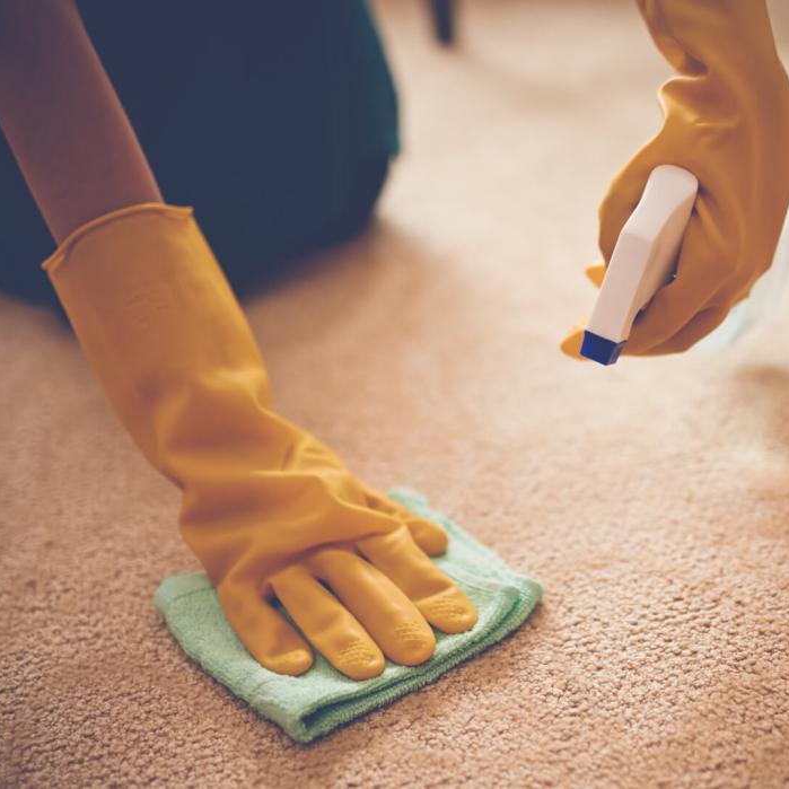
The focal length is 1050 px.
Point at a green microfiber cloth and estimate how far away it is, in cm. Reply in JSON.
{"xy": [325, 683], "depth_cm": 50.7}
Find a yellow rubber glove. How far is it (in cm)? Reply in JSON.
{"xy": [250, 456], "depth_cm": 55.5}
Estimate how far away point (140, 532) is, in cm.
61.6
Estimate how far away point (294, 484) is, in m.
0.550
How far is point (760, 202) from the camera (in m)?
0.519
